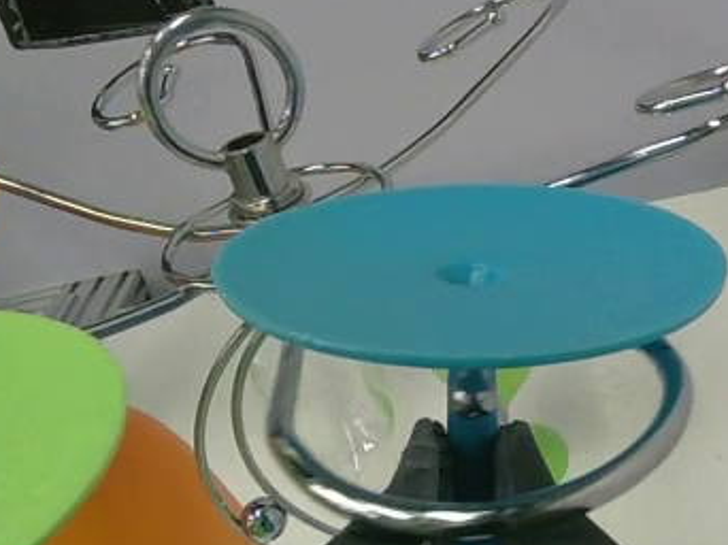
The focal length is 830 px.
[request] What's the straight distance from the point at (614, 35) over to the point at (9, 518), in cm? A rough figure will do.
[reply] 78
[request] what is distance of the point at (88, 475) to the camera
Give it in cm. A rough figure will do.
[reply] 11
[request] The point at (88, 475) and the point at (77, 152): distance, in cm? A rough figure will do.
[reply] 84
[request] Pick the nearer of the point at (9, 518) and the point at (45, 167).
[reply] point at (9, 518)
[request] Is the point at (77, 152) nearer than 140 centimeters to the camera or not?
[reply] yes
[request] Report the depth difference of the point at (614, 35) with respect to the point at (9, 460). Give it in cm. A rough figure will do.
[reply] 67
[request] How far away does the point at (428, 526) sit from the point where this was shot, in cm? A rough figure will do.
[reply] 9
